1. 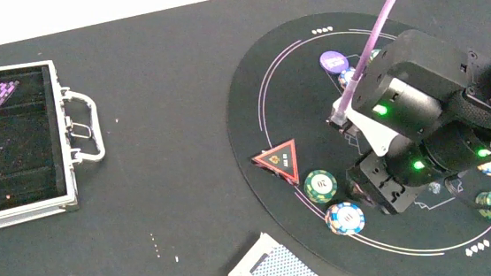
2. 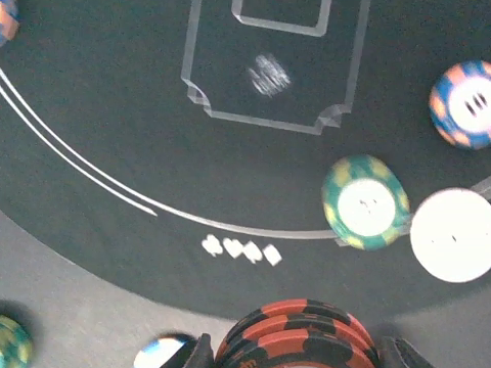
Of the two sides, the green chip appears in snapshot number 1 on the right.
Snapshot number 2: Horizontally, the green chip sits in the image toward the right.
